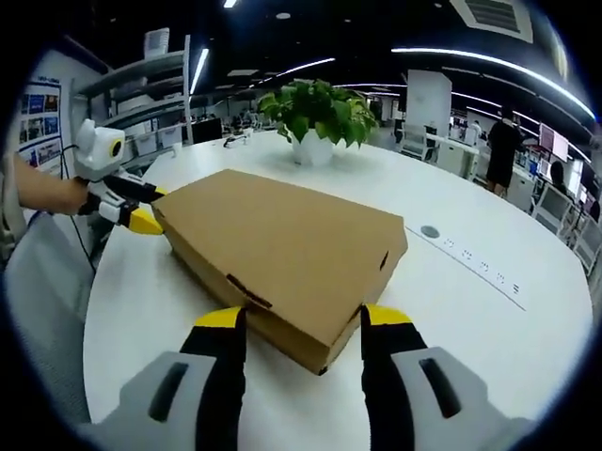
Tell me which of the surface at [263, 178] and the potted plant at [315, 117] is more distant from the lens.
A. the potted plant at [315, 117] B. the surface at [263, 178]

A. the potted plant at [315, 117]

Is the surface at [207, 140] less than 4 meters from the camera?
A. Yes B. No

A. Yes

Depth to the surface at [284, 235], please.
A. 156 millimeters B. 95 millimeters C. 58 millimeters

A. 156 millimeters

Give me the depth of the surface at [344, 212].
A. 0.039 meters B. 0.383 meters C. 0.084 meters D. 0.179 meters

D. 0.179 meters

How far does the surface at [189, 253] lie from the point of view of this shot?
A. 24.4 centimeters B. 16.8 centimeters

B. 16.8 centimeters

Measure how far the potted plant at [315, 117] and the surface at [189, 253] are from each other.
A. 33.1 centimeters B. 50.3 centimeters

B. 50.3 centimeters

